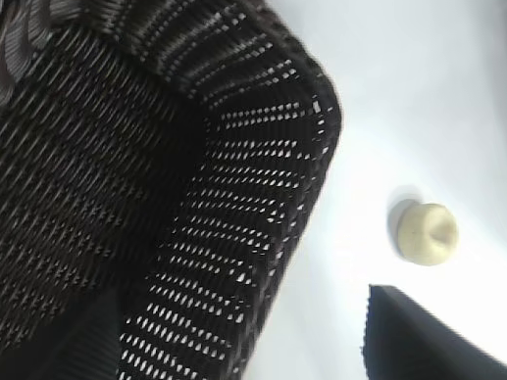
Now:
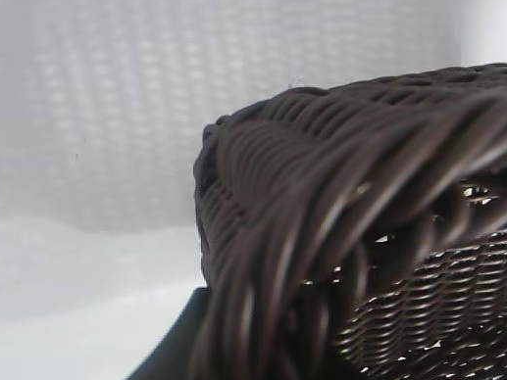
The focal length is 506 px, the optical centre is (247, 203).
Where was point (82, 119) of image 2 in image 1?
out of view
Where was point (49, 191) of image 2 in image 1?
out of view
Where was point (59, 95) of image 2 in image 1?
out of view
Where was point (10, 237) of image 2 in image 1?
out of view
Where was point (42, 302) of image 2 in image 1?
out of view
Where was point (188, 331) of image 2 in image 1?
on the gripper
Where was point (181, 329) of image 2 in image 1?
on the gripper
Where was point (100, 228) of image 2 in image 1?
out of view
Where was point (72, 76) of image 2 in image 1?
out of view
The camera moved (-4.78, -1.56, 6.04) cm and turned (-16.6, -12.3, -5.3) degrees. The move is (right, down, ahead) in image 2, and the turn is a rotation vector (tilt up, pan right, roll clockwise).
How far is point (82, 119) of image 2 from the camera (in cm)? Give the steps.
Match in image 1: out of view, so can't triangulate
Estimated depth ≈ 22.5 cm
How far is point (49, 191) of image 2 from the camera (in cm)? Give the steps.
Match in image 1: out of view, so can't triangulate
Estimated depth ≈ 22.9 cm
